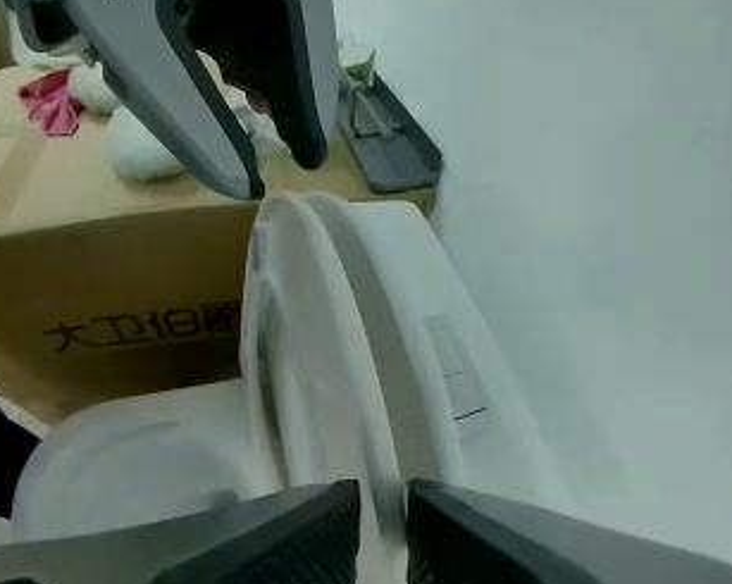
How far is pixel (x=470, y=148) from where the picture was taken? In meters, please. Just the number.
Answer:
0.429
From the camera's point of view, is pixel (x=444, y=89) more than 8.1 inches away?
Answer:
Yes.
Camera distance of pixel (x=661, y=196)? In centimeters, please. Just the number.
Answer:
21.8
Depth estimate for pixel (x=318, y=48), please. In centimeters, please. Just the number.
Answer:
13.0
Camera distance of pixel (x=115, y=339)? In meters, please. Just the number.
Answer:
0.529
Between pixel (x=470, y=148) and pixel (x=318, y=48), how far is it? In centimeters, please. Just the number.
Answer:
34.6
